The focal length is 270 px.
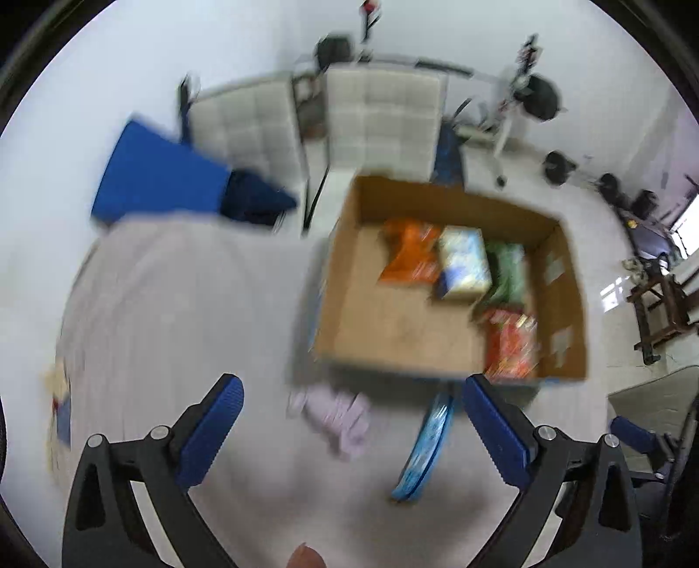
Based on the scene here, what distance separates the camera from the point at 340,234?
0.970 feet

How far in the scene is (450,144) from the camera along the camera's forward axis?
4.449 ft

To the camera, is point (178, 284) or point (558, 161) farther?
point (558, 161)

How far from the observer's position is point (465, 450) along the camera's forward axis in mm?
277

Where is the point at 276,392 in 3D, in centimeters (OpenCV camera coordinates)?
(-9.6, 12.2, 31.2)

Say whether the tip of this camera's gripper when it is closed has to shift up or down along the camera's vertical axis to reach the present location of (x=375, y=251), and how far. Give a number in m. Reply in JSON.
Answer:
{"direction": "up", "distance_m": 0.100}

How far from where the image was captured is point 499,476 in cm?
25.5

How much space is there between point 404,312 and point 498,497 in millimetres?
299

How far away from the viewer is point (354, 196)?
1.128ft

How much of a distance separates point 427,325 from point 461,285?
2.78 inches

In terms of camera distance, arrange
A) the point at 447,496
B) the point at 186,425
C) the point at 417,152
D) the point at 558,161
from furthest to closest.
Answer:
the point at 558,161 > the point at 417,152 > the point at 447,496 > the point at 186,425

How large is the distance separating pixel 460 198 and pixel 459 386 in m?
0.257

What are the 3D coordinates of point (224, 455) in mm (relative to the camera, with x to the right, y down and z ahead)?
(-165, 205, 270)

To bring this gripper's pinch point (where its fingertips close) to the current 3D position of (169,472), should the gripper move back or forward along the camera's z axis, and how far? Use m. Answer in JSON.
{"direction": "back", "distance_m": 0.084}

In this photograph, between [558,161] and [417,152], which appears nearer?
[417,152]

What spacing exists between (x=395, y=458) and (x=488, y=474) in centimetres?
13.3

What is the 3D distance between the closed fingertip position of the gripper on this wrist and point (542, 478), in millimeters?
101

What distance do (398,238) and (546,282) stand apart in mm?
256

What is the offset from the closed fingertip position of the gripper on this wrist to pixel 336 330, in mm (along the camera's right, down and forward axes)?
(-19, 8, 196)

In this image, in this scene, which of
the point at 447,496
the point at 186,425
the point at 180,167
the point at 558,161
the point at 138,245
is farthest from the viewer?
the point at 558,161

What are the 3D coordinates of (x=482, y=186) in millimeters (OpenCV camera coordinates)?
(830, -696, 1467)

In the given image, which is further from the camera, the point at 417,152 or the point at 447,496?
the point at 417,152

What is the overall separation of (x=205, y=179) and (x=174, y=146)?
155 mm

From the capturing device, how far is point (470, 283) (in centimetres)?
33.0

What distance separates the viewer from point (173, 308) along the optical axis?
1.169 feet

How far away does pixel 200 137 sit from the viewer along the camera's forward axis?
66.9cm

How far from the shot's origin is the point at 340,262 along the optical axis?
0.314 metres
